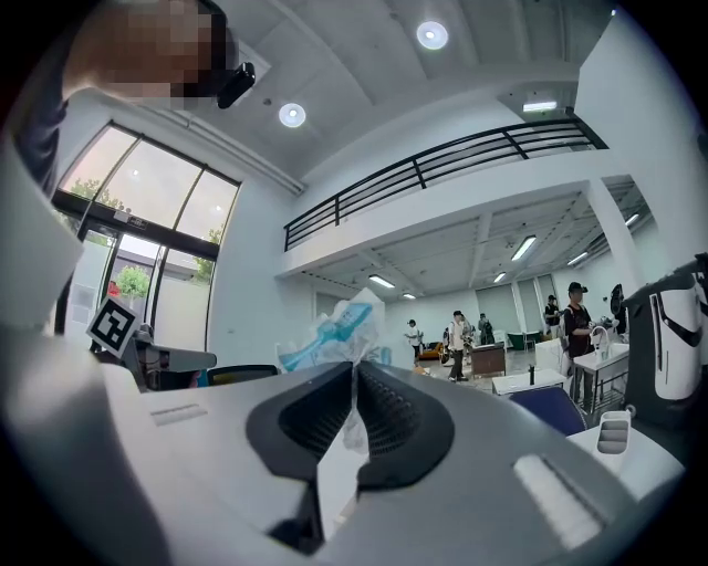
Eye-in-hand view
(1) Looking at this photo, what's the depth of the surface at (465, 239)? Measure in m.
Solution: I'd estimate 2.56 m.
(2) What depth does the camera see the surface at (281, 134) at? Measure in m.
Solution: Its depth is about 3.12 m.
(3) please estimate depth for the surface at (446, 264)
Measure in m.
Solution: About 3.62 m.
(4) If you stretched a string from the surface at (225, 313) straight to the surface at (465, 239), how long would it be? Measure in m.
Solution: About 4.34 m, straight-line.
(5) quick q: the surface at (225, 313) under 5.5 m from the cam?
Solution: Yes.
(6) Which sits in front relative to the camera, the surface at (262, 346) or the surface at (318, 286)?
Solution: the surface at (262, 346)
